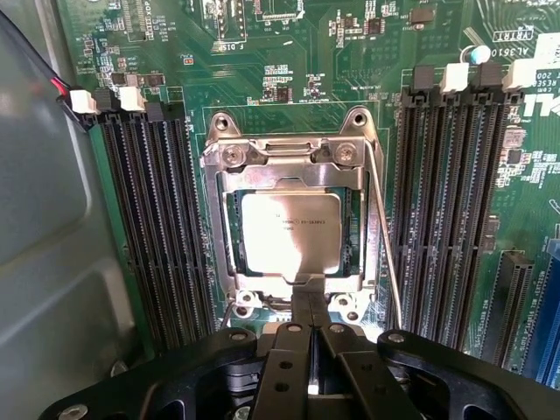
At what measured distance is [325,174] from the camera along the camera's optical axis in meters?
0.14

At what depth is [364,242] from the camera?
15.2 cm

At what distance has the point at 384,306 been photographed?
0.17 meters

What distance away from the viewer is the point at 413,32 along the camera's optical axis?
0.406 ft

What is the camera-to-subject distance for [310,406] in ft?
0.26

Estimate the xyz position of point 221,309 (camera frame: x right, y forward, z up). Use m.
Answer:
(-0.031, 0.182, -0.050)

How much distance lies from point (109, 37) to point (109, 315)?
13.4 cm

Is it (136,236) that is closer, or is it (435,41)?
(435,41)

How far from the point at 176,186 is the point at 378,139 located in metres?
0.09

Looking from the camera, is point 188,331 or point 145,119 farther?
point 188,331

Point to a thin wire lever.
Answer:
(385, 237)

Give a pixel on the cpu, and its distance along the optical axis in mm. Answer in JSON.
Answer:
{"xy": [290, 235], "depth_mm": 152}

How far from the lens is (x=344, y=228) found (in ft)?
0.49

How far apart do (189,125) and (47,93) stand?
56mm

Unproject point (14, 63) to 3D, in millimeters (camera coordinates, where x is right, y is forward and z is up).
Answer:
(-95, 122, 54)

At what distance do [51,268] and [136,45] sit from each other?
97mm

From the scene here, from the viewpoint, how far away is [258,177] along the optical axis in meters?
0.14

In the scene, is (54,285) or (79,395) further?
(54,285)

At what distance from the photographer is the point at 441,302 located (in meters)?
0.16
